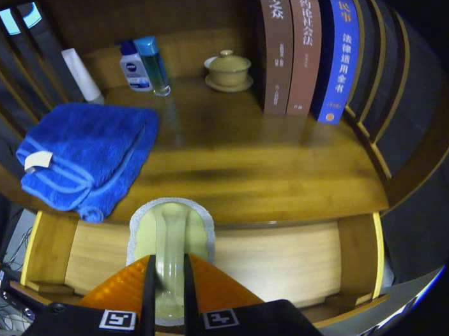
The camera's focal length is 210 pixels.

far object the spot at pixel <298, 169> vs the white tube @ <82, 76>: The white tube @ <82, 76>
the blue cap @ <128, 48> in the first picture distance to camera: 28 cm
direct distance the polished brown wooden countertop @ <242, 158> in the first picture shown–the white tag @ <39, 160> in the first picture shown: 27 cm
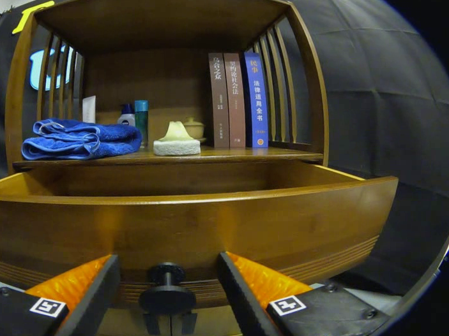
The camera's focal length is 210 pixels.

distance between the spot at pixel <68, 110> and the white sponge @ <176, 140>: 38 cm
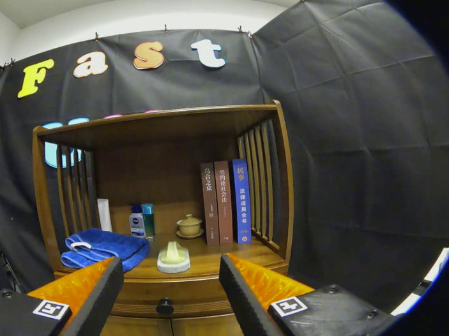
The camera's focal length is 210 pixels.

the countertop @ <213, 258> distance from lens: 47 cm
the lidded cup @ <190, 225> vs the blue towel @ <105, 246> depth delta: 23 cm
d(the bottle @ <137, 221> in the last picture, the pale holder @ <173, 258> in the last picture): 29 cm
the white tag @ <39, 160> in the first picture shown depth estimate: 19 cm
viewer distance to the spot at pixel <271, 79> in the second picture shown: 49 cm
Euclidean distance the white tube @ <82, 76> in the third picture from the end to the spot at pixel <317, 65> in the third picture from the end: 40 cm
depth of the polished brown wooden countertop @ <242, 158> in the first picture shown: 27 cm
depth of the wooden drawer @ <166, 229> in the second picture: 13 cm
